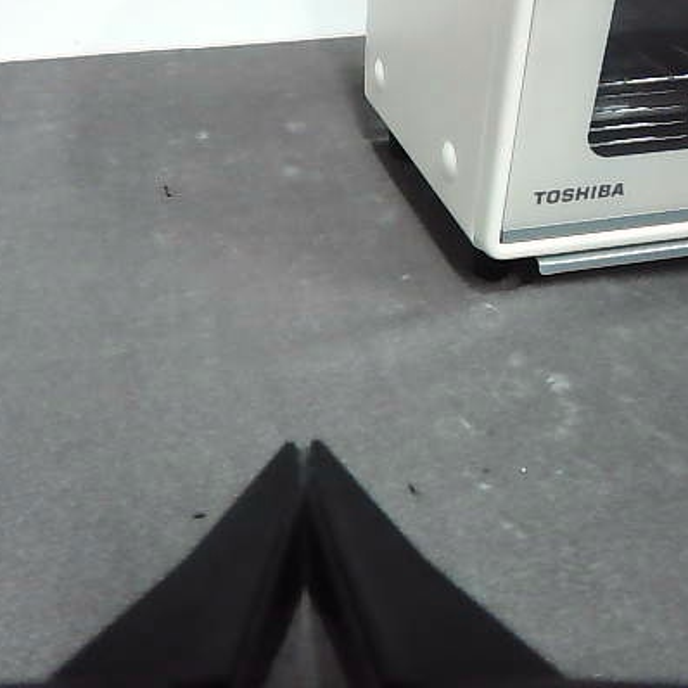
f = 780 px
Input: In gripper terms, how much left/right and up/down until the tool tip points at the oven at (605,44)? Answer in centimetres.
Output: Right: 11.4 cm, then up: 4.8 cm
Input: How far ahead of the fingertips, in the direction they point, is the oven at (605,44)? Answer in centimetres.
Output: 20.9 cm
